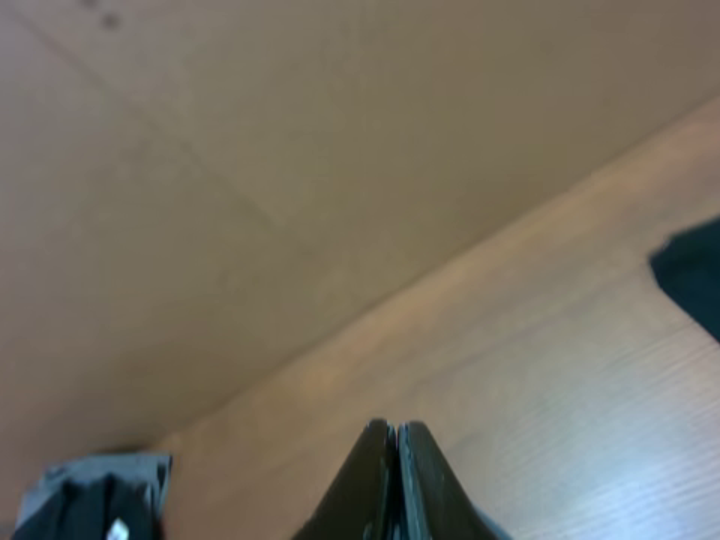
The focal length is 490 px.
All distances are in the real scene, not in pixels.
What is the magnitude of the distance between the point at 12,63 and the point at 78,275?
256 mm

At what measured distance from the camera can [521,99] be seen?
580 mm

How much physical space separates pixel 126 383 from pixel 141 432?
0.15 metres

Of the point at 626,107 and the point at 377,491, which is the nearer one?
the point at 377,491

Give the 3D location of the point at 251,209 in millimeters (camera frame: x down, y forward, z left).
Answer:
(-74, 601, 130)

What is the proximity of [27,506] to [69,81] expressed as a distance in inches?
31.17

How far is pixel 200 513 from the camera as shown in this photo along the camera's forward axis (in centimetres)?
78.7

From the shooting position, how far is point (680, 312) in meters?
0.53

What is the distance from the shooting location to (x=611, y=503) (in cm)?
47.8

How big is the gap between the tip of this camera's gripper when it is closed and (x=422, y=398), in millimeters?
593

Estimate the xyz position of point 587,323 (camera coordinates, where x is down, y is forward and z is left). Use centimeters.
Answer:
(6.6, 58.4, -28.3)

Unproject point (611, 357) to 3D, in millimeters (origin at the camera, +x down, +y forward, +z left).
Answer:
(103, 548, -295)

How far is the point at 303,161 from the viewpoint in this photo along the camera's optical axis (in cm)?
57.1

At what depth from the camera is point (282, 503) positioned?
2.325 feet

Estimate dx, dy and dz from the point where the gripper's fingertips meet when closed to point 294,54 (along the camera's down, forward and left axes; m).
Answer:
(-0.247, 0.388, 0.070)

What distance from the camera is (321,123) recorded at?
0.54 metres

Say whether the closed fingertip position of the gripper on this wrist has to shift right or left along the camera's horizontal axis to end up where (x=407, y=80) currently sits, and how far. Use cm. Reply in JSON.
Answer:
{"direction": "right", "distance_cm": 4.6}

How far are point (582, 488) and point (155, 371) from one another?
0.62m

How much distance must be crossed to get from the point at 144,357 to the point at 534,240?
59.7 cm

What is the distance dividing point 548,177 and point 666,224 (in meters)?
0.17

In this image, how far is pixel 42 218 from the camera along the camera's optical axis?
54.2cm

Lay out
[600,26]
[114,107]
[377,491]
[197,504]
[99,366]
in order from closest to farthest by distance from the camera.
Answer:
[377,491] < [114,107] < [600,26] < [99,366] < [197,504]

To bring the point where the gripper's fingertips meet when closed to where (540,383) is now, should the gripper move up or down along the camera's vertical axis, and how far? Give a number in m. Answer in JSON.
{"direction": "down", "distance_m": 0.104}

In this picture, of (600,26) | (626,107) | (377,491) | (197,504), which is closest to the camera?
(377,491)

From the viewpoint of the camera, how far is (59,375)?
723 millimetres

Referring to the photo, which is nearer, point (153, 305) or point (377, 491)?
point (377, 491)
